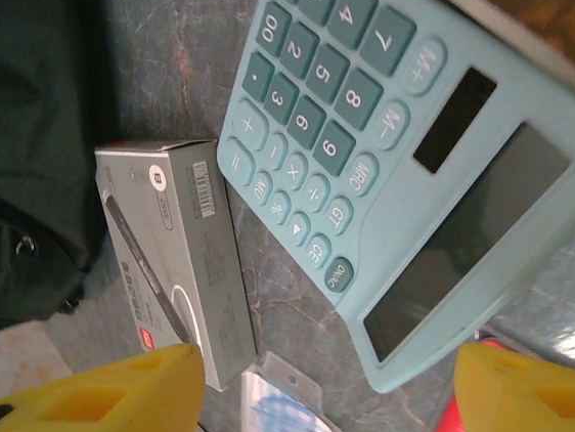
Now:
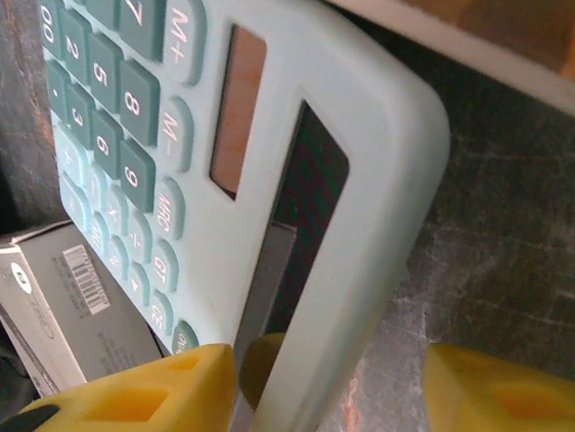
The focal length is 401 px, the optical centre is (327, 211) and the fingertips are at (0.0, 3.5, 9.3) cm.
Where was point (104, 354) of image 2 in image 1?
[205, 250]
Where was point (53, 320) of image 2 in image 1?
[178, 216]
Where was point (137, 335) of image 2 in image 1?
[227, 241]
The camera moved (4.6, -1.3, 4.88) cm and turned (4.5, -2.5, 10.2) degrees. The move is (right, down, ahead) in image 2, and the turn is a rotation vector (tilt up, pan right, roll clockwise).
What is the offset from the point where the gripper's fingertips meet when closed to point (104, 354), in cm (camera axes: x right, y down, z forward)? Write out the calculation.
Same point in image 1: (205, 250)
Lens distortion: small
With the camera's turn undone = (205, 250) rotated by (-4.5, 2.5, -10.2) degrees = (234, 301)
Parallax in x = 234 - 104 = 130 px
Pixels from centre = 234 - 327 = -93 px
Depth = (focal length * move right - pixels from centre * move ahead) / parallax = (401 * 4.6 - (-93) * 4.88) / 130 = (1844.6 - (-453.84)) / 130 = 2298.44 / 130 = 17.7 cm
Right of the camera = (x - centre x) * depth / focal length = (104 - 327) * 17.7 / 401 = -9.8 cm
Down from the camera = (y - centre y) * depth / focal length = (354 - 211) * 17.7 / 401 = 6.3 cm
Offset = (right, down, depth) - fingertips = (-9.8, 6.3, 17.7) - (0.0, 3.5, 9.3) = (-9.8, 2.8, 8.4) cm
Between the fingers? no
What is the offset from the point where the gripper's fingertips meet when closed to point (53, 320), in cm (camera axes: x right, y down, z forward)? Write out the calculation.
Same point in image 1: (178, 216)
Lens distortion: small
With the camera's turn undone = (178, 216) rotated by (-4.5, 2.5, -10.2) degrees = (203, 272)
Parallax in x = 203 - 53 = 150 px
Pixels from centre = 203 - 327 = -124 px
Depth = (focal length * move right - pixels from centre * move ahead) / parallax = (401 * 4.6 - (-124) * 4.88) / 150 = (1844.6 - (-605.12)) / 150 = 2449.72 / 150 = 16.3 cm
Right of the camera ~ -11.3 cm
Down from the camera ~ 4.5 cm
Offset = (right, down, depth) - fingertips = (-11.3, 4.5, 16.3) - (0.0, 3.5, 9.3) = (-11.3, 1.0, 7.0) cm
Between the fingers? no
